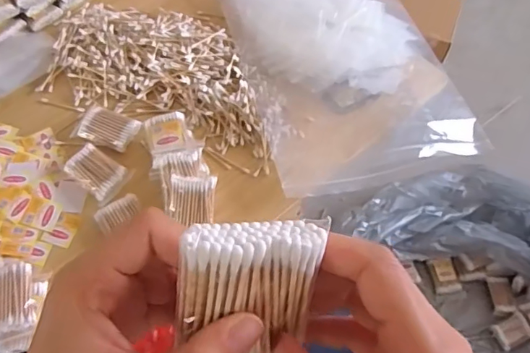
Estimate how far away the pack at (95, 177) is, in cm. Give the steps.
Endpoints: (74, 154), (117, 191)
Physical size ≈ 7.3 cm
Apparent size = √((117 − 74)² + (191 − 154)²) = 57 px
Focal length ≈ 500 px
Depth = focal length × physical size / apparent size = 500 × 7.3 / 57 = 64.0 cm
